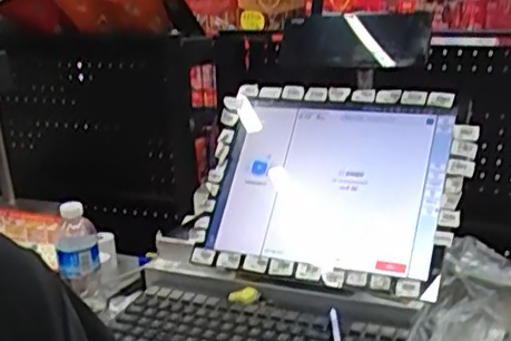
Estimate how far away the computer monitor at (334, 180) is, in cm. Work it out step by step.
Opposite edges: (194, 194), (461, 192)
True size ≈ 36.0 cm
Size in the image = √((461 − 194)² + (194 − 192)²) = 267 px
Focal length ≈ 660 px
Depth = focal length × true size ÷ size in the image = 660 × 36.0 ÷ 267 = 89.0 cm
